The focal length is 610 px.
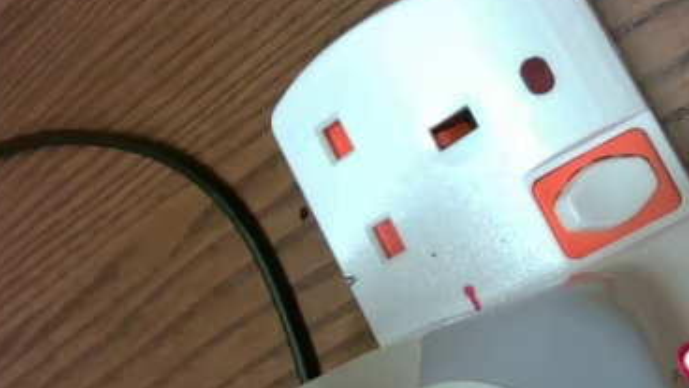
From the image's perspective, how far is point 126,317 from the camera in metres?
0.195

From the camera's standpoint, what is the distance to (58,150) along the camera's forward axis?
20.6cm

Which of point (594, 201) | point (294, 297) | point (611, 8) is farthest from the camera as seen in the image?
point (294, 297)

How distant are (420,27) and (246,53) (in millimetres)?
67

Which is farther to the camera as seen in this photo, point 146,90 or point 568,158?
point 146,90

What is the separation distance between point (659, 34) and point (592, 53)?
2.4 centimetres

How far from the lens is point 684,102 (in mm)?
112

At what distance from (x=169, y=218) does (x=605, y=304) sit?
137mm

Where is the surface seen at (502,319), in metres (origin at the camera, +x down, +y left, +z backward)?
(0.017, -0.022, -0.080)

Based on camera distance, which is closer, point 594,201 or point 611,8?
point 594,201

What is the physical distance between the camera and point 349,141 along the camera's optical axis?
0.123m

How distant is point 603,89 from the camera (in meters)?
0.100

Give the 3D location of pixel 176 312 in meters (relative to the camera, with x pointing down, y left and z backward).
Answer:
(0.035, 0.049, -0.184)

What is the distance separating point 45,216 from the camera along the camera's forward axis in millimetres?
211

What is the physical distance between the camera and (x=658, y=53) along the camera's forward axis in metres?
0.115

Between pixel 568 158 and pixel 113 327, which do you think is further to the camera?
pixel 113 327

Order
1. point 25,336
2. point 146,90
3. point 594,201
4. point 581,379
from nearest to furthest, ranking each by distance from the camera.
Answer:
point 581,379, point 594,201, point 146,90, point 25,336

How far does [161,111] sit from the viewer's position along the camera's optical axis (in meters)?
0.182

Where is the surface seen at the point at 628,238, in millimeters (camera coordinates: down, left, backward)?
(7, -47, -96)

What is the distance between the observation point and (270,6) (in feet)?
0.529

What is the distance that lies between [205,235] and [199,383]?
45mm

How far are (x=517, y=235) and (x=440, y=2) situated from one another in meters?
0.044

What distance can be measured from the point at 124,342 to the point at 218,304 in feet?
0.138
